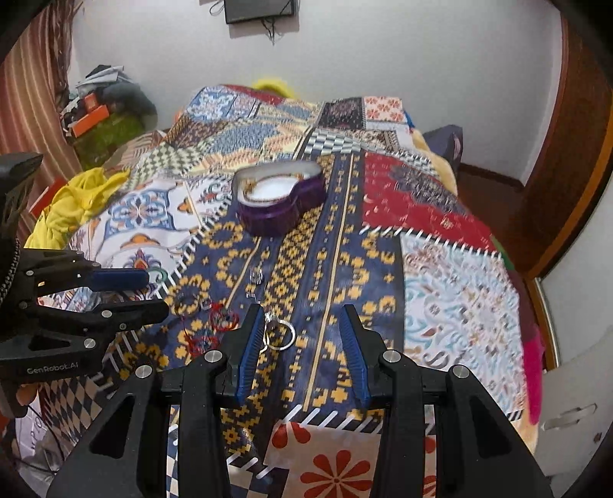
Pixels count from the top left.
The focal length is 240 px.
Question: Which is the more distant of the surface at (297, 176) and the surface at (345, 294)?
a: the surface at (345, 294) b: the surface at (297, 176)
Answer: b

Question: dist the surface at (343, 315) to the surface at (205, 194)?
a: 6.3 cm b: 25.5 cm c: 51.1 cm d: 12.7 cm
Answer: b

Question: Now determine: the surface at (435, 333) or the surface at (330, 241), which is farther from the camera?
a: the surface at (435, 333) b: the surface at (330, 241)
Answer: b

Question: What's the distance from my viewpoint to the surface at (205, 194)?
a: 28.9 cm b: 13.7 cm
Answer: a

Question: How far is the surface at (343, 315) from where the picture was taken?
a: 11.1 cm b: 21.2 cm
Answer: a

